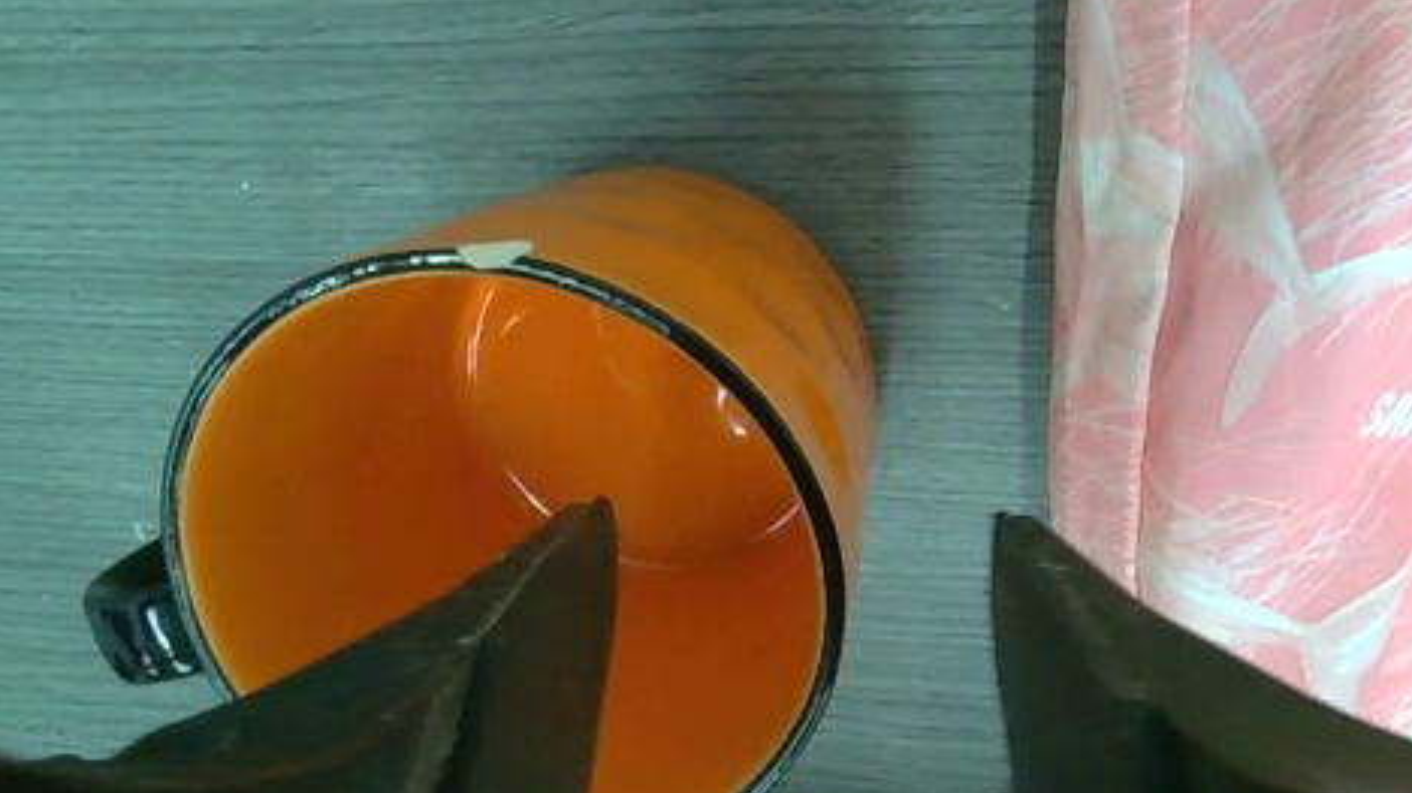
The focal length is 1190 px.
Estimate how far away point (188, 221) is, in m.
0.23
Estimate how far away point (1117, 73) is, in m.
0.17
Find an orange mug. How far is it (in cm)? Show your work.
Location: (704, 330)
Opposite edges: (218, 350), (847, 597)
Apparent span = sqrt((847 - 218)^2 + (597 - 350)^2) = 676 px
Real span ≈ 8.1 cm
Distance from the camera = focal length * real span / apparent span = 1190 * 8.1 / 676 = 14.3 cm
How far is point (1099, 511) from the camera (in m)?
0.19
